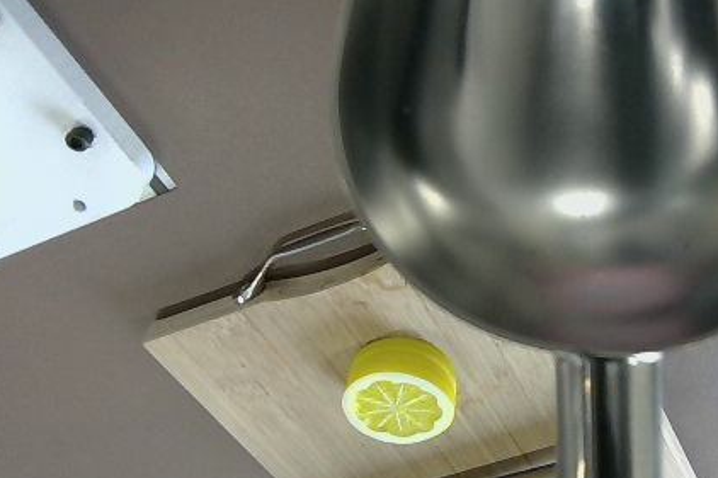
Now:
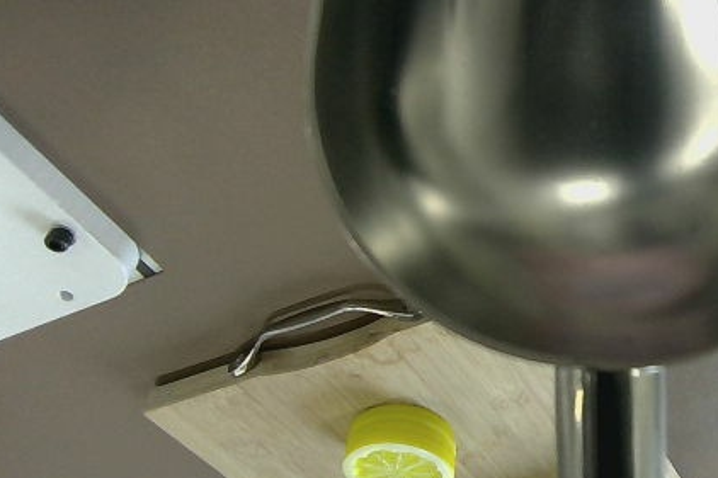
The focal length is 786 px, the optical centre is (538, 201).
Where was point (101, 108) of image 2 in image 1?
[133, 3]
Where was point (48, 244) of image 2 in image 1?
[69, 141]
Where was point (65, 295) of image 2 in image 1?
[78, 204]
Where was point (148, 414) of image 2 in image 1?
[147, 345]
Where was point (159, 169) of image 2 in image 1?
[183, 71]
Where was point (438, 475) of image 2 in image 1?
[438, 412]
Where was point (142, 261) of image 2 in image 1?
[156, 176]
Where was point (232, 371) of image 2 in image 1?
[236, 298]
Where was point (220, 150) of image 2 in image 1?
[245, 52]
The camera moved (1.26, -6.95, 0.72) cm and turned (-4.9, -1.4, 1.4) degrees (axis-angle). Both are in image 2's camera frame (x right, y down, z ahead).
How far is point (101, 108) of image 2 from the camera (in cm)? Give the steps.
Match in image 1: (133, 3)
Lens distortion: small
With the camera's turn undone = (133, 3) rotated by (4.9, 1.4, -1.4) degrees = (142, -57)
Disparity in y = -57 - 108 = -165 px
Pixels from centre = -57 - 201 = -258 px
Depth = (focal length · move down - pixels from centre · move ahead) / disparity = (786 · (-6.95) - (-258) · 0.72) / (-165) = (-5462.7 - (-185.76)) / (-165) = -5276.94 / (-165) = 32.0 cm
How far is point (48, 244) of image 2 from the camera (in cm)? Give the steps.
Match in image 1: (69, 141)
Lens distortion: small
With the camera's turn undone = (69, 141) rotated by (4.9, 1.4, -1.4) degrees = (88, 85)
Disparity in y = 85 - 244 = -159 px
Pixels from centre = 85 - 201 = -116 px
Depth = (focal length · move down - pixels from centre · move ahead) / disparity = (786 · (-6.95) - (-116) · 0.72) / (-159) = (-5462.7 - (-83.52)) / (-159) = -5379.18 / (-159) = 33.8 cm
